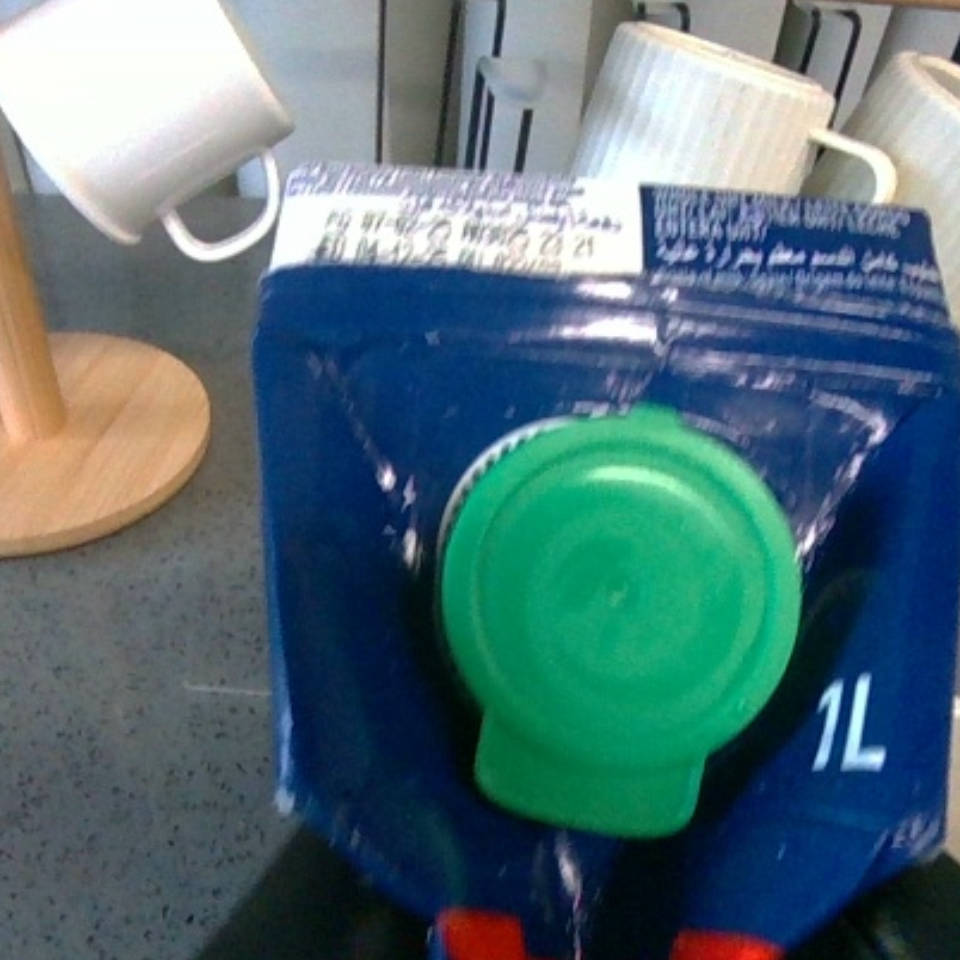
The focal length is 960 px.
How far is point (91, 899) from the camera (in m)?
0.234
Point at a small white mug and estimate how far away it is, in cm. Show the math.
Location: (132, 87)
Edges: (45, 171), (258, 58)
Span in pixels = sqrt((258 - 45)^2 + (171 - 58)^2) = 241 px
True span ≈ 6.9 cm
Depth = focal length * true span / span in pixels = 960 * 6.9 / 241 = 27.5 cm
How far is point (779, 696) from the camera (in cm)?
7.2
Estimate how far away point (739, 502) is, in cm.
6.7
